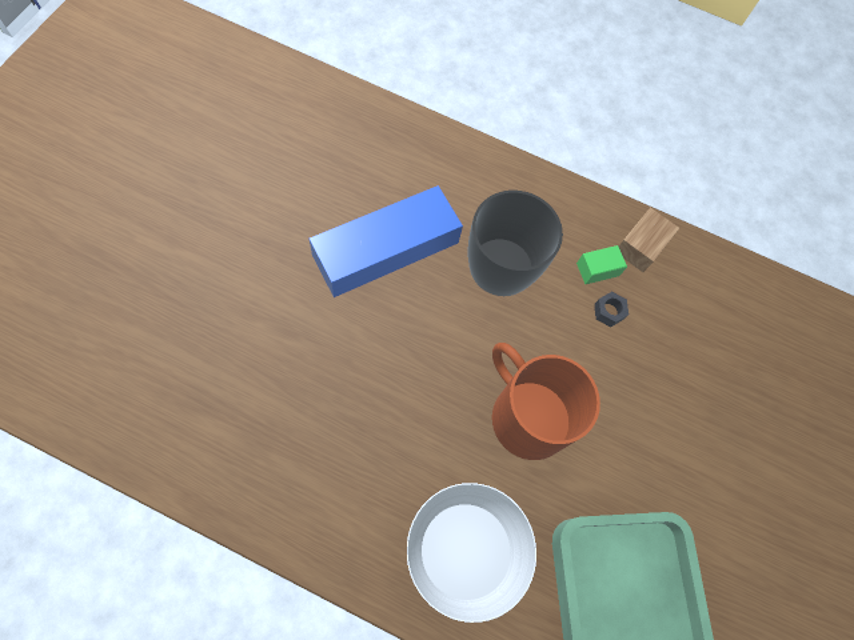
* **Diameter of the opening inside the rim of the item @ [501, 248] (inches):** 3.4
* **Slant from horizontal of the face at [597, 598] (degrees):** 0
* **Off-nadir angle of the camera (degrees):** 22
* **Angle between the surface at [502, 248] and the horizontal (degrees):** 0
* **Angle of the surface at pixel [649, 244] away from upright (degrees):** 90
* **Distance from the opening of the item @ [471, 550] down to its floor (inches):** 1.5
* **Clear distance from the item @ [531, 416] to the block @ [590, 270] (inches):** 5.2
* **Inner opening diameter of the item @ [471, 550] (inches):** 4.6
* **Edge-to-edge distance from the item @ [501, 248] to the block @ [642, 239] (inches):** 3.7
